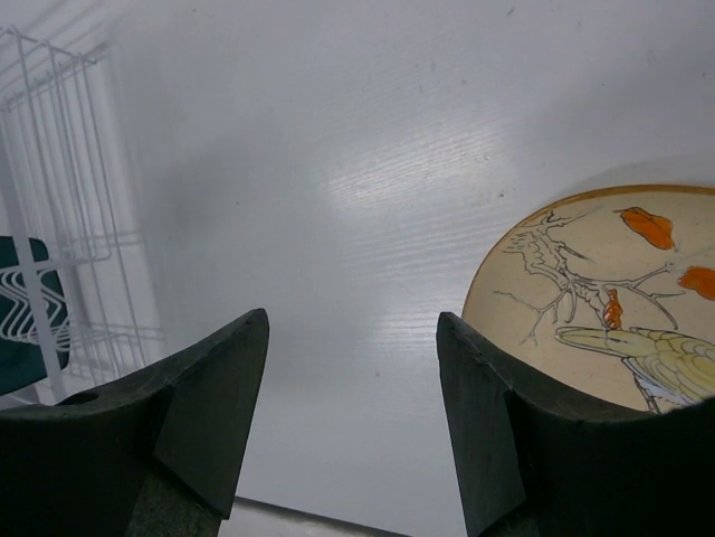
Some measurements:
Work out how far the rack at (56,190) is from the camera's viewpoint.
(1) 13.3 cm
(2) 111.0 cm
(3) 54.8 cm
(4) 27.0 cm
(3)
Need depth of point (112,360) from the camera.
(1) 165.7 cm
(2) 80.1 cm
(3) 55.7 cm
(4) 115.2 cm
(3)
Pick the nearer of point (666,102) and point (231,29).
(1) point (231,29)
(2) point (666,102)
(2)
If you measured straight from point (561,43) to the rack at (56,190) with a ruler, what would you get?
(1) 30.7 cm
(2) 58.8 cm
(3) 216.2 cm
(4) 112.8 cm
(2)
Tell me if point (561,43) is beyond 9 cm from the camera.
(1) No
(2) Yes
(2)
